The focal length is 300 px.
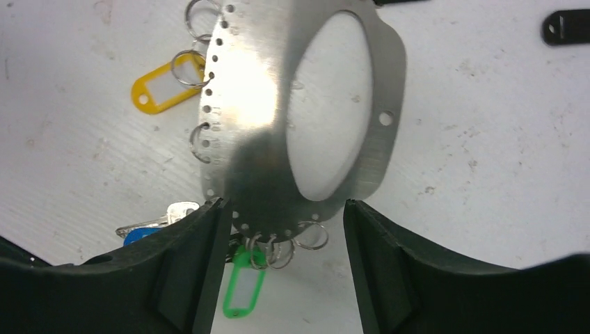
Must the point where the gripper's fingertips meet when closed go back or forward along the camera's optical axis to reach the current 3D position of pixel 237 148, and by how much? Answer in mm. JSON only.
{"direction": "forward", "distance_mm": 35}

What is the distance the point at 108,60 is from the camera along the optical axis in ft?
0.566

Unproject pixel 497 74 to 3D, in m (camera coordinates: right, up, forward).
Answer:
(0.133, 0.060, 0.193)

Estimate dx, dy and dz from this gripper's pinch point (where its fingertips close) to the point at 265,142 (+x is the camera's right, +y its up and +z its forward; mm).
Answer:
(-14, 33, 36)

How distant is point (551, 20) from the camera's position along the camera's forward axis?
0.189m

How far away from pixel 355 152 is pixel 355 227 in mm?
80

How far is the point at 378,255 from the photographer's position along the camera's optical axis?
0.090 meters

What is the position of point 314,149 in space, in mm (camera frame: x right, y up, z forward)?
(13, 10, 189)

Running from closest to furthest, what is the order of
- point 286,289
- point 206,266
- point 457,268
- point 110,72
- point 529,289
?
point 529,289
point 457,268
point 206,266
point 110,72
point 286,289

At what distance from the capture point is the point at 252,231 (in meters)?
0.190

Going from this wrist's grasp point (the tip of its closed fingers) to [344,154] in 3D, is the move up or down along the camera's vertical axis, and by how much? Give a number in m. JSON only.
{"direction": "up", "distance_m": 0.026}

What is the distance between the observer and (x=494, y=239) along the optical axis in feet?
0.681

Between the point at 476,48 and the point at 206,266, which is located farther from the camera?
the point at 476,48

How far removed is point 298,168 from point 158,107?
0.298 feet

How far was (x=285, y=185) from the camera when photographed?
0.189 meters

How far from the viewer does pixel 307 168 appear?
19.0 cm

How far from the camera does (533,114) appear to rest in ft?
0.651

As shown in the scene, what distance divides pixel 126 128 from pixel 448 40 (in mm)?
205

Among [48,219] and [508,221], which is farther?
[508,221]

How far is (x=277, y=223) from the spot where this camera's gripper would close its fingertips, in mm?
46

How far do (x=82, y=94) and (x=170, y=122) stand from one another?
52mm

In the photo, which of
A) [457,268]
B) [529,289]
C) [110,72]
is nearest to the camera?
[529,289]

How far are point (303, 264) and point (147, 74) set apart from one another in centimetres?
15.1

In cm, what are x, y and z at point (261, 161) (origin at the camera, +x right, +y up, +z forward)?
(-1.9, 0.3, 18.7)

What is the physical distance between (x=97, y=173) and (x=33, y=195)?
4.0cm

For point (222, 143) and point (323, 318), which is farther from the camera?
point (323, 318)

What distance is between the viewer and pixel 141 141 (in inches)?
7.08
